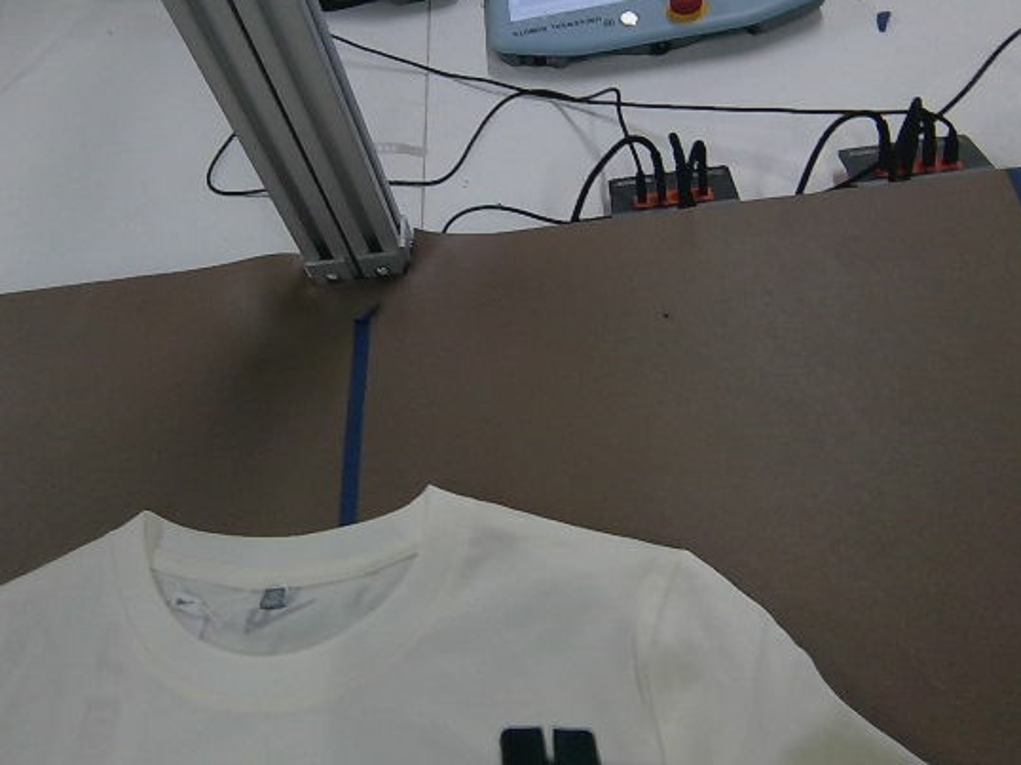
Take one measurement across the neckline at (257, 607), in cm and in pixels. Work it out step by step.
Real size: about 17.1 cm
Endpoints: (125, 619), (443, 591)
Apparent size = sqrt((443 - 125)^2 + (619 - 591)^2) = 319 px
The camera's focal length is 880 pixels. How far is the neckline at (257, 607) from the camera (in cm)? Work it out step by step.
Depth = focal length * real size / apparent size = 880 * 17.1 / 319 = 47.2 cm
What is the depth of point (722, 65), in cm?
76.7
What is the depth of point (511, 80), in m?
0.81
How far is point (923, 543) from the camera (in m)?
0.41
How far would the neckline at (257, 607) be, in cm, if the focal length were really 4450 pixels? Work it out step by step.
Depth = focal length * real size / apparent size = 4450 * 17.1 / 319 = 238.5 cm
